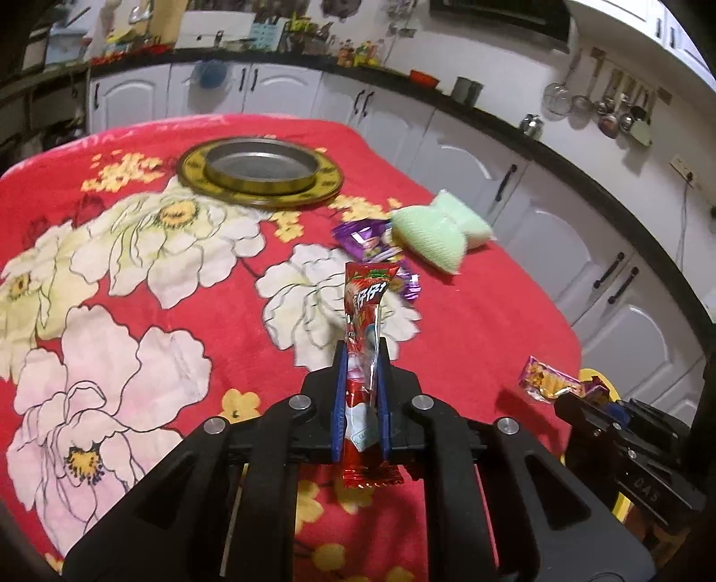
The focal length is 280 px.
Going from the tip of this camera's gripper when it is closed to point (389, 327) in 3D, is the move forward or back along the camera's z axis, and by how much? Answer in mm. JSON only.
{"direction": "forward", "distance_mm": 60}

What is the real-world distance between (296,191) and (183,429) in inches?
9.41

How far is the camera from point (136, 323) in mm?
121

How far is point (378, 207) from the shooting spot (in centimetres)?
30.1

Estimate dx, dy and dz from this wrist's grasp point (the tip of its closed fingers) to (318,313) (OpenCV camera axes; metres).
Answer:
(-0.025, -0.016, 0.047)

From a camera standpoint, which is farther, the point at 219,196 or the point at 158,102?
the point at 158,102

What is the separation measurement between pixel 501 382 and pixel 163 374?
226mm

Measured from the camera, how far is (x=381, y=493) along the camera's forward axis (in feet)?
0.354

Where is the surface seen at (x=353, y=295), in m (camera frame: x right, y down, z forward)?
(-0.002, 0.005, 0.123)

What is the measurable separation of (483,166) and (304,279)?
781mm

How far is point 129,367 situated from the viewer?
0.105m

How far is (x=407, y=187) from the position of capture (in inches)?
14.89

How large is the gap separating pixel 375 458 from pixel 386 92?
4.019 ft

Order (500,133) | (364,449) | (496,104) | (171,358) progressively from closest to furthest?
(364,449)
(171,358)
(500,133)
(496,104)

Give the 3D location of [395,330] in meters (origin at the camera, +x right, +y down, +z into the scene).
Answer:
(0.026, 0.032, 0.190)

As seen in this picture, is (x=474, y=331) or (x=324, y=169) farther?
(x=324, y=169)

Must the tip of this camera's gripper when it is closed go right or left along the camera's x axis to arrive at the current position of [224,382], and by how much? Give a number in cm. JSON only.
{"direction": "left", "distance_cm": 6.9}

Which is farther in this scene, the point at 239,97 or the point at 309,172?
the point at 239,97

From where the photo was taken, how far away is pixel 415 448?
65 millimetres

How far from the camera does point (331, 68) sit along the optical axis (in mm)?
1143

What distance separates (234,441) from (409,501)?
0.326 feet

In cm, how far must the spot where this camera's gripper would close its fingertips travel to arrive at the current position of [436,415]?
6.3

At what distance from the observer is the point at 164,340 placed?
124mm

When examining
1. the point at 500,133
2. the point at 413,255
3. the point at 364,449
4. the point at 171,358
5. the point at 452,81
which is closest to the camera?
the point at 364,449

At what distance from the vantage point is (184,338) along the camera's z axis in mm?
131

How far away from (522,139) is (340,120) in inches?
36.23

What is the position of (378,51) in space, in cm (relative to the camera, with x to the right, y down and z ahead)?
(13.9, -154.8, 134.0)
